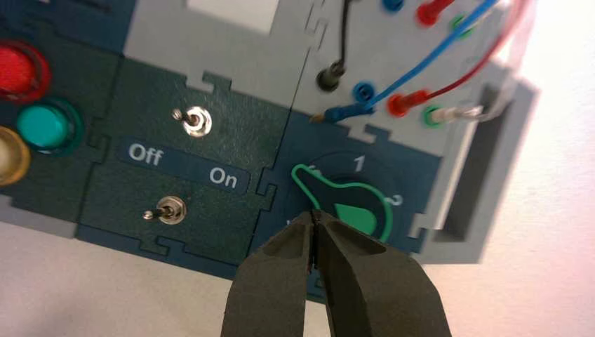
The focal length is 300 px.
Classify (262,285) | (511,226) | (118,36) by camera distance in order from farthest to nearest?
1. (511,226)
2. (118,36)
3. (262,285)

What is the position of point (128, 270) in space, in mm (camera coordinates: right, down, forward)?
(-149, 92, 263)

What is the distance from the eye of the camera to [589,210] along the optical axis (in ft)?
0.974

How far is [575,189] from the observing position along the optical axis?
11.54 inches

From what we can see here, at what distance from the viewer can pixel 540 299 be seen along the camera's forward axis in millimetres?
302

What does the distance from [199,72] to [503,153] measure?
0.196 m

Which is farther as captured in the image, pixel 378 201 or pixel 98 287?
pixel 98 287

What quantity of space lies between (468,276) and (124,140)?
32.0cm

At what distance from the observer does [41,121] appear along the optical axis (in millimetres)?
158

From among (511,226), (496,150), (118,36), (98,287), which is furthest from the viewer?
(511,226)

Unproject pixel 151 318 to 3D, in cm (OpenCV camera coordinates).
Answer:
(-13.2, 13.8, 26.9)

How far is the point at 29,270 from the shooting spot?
0.256 meters

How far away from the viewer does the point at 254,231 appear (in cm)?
18.3

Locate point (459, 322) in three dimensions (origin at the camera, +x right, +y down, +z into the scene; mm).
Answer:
(164, 156, 296)

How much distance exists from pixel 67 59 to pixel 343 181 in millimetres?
171

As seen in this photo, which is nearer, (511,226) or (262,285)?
(262,285)

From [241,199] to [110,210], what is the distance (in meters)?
0.077

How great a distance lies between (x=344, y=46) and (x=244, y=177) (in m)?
0.098

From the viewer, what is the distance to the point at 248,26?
17.1 cm

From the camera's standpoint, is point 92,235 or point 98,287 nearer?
point 92,235

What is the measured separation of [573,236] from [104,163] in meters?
0.416

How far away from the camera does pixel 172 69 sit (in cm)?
17.0

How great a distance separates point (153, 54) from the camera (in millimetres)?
168
